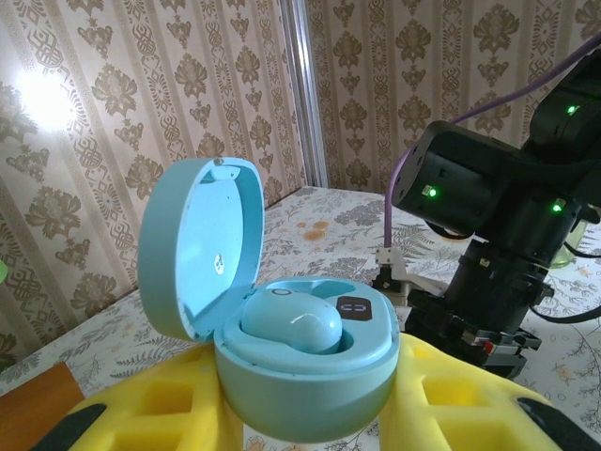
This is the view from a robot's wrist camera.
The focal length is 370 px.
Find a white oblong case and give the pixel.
This photo doesn't show any white oblong case.
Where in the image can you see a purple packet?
I'd need a view that shows the purple packet, and this one doesn't.
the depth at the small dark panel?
It's about 8.9 cm away.
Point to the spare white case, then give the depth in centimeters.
I can't see the spare white case here.
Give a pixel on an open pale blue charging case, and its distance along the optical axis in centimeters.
(310, 395), 6.1 cm
